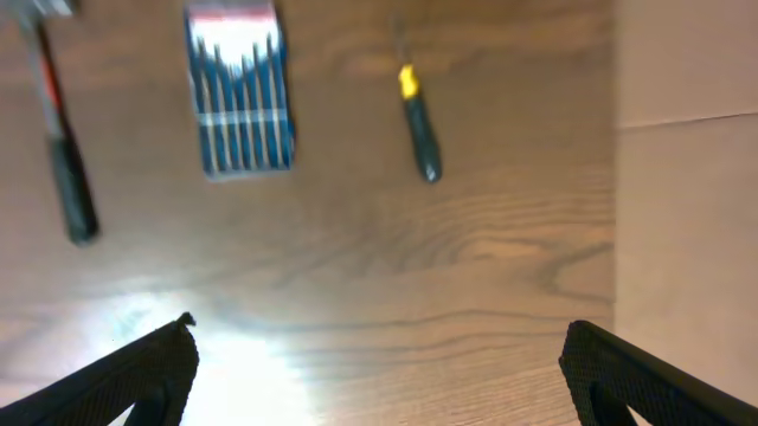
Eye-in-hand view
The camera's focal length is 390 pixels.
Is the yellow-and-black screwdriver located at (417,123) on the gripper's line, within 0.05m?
Yes
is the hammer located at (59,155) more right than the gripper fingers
No
